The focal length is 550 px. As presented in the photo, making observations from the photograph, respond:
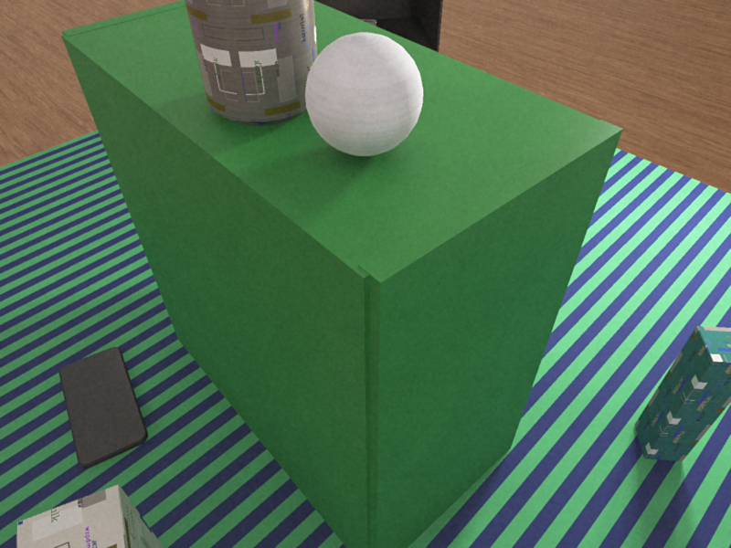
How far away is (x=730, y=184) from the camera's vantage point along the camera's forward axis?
2040 millimetres

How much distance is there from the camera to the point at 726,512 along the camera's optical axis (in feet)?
1.913

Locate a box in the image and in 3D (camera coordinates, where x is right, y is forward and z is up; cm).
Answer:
(688, 396), at (31.4, 53.9, -11.9)

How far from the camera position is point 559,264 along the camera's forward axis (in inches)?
16.12

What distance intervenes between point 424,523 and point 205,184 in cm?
39.7

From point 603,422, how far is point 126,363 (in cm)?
60.3

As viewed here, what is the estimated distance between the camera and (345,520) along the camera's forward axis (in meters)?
0.508

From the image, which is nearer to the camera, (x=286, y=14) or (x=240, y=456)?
(x=286, y=14)

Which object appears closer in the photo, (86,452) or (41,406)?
(86,452)

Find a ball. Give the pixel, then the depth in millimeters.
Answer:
(364, 94), 284 millimeters

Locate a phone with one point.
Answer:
(101, 407)

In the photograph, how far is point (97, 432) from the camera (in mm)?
647

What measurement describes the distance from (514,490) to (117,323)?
564 mm

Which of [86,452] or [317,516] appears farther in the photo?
[86,452]

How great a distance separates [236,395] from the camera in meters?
0.627

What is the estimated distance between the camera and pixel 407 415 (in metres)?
0.365

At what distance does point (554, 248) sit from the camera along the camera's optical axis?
38.4 cm

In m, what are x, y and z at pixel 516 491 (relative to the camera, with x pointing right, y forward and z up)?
(0.164, 0.601, -0.236)

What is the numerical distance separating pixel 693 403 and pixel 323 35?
0.492 metres

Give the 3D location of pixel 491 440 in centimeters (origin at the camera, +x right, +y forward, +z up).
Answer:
(12.6, 55.6, -16.7)
